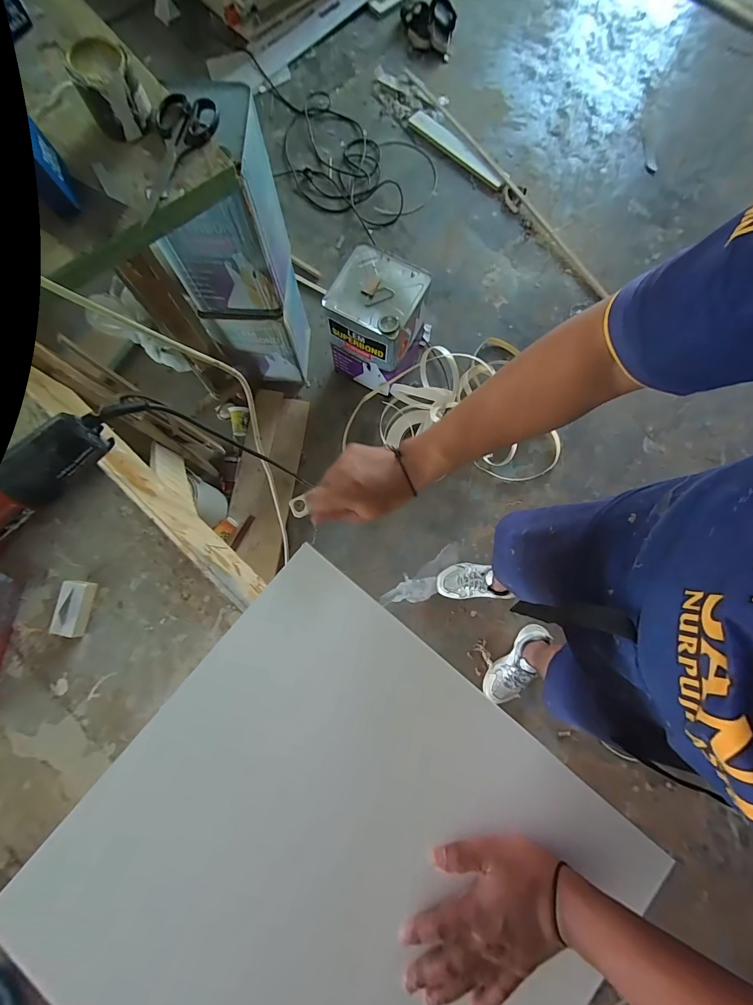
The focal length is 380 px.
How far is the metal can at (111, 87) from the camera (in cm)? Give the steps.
Edges: (83, 37), (136, 140)
Physical size ≈ 14.3 cm
Apparent size = √((136 - 83)² + (140 - 37)²) = 116 px
Depth = focal length × physical size / apparent size = 380 × 14.3 / 116 = 46.8 cm
